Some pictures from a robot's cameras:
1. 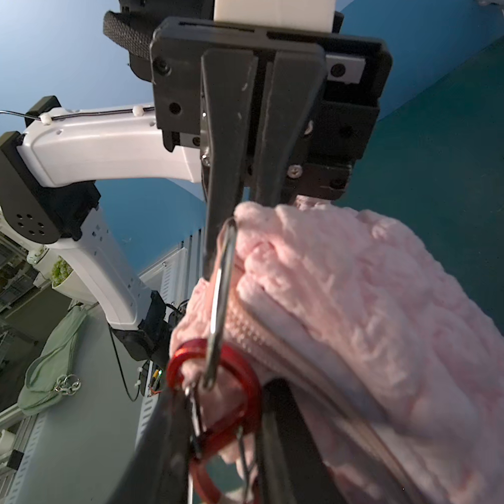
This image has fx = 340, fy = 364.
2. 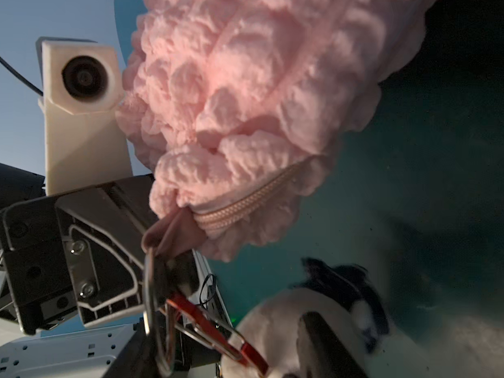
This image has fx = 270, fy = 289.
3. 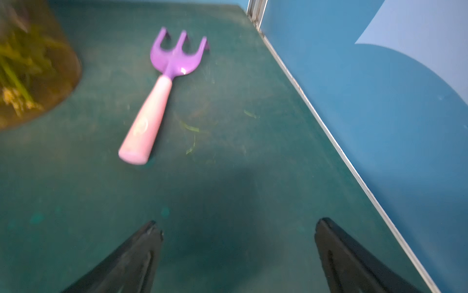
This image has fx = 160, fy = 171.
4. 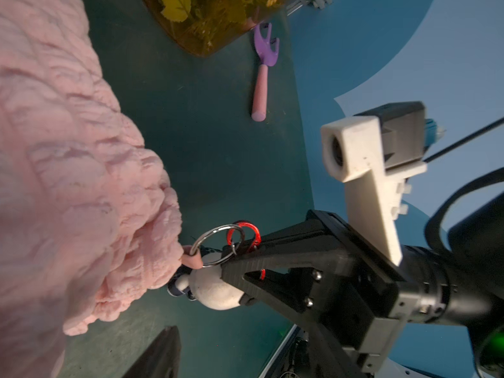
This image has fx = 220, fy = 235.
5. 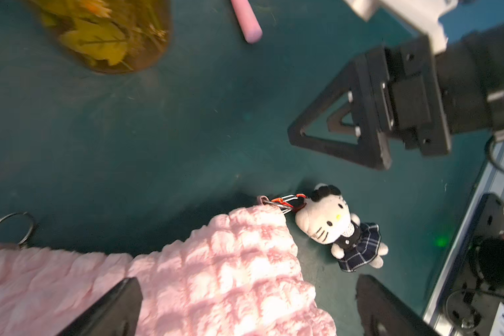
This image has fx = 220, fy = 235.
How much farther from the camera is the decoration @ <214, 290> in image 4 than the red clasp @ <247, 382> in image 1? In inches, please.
3.0 inches

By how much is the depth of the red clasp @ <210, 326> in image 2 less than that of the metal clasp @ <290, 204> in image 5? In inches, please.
6.5 inches

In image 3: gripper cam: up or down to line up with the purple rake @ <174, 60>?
Up

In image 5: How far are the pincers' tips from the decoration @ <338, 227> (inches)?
7.1 inches

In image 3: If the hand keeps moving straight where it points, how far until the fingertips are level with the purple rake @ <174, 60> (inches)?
7.8 inches

